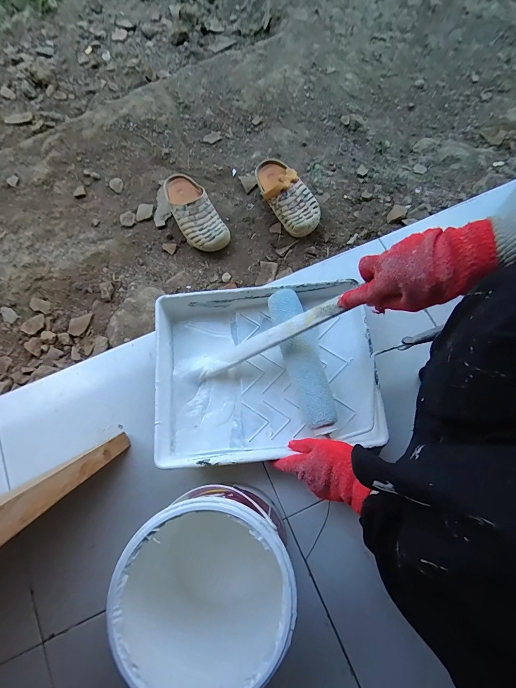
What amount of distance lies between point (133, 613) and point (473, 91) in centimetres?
143.6

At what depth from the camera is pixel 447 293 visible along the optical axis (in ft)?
1.03

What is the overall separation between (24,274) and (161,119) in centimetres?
56.5

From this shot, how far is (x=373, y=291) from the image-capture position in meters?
0.35

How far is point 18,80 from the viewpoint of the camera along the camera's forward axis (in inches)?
43.94

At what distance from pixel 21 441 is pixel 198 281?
474mm

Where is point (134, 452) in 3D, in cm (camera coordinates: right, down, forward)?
(-20.8, 18.8, 51.8)

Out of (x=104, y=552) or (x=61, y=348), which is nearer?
(x=104, y=552)

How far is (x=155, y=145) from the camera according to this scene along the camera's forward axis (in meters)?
0.90

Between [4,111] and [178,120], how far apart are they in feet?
1.97

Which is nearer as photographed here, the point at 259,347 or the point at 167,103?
the point at 259,347

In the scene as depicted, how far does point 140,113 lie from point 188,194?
0.32 m

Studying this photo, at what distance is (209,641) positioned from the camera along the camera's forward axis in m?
0.35

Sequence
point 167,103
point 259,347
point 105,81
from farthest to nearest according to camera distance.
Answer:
point 105,81
point 167,103
point 259,347

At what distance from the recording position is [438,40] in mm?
934

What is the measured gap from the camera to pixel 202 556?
0.45 metres

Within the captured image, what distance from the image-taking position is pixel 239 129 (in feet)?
3.01

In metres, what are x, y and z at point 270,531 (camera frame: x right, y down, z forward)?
(0.015, 0.196, 0.298)

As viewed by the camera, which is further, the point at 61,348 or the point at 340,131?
the point at 340,131

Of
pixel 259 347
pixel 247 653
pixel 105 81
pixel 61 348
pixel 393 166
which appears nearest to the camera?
pixel 247 653

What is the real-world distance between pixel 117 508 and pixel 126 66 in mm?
1372

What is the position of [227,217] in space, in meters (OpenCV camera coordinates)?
(-0.074, -0.322, 0.820)

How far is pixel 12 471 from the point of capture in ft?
1.80
